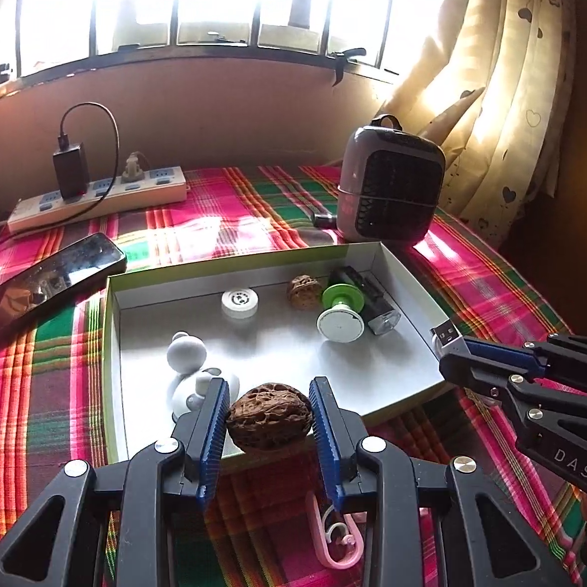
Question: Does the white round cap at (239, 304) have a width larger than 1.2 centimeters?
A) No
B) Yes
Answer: B) Yes

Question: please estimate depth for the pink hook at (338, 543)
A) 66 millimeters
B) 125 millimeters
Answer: B) 125 millimeters

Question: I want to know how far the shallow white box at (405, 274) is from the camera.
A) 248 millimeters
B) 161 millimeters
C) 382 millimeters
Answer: A) 248 millimeters

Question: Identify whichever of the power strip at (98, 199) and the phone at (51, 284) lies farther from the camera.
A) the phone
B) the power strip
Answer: B) the power strip

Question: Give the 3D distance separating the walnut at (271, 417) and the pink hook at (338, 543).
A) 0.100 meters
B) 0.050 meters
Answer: A) 0.100 meters

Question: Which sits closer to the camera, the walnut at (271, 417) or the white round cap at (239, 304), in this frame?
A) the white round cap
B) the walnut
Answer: B) the walnut

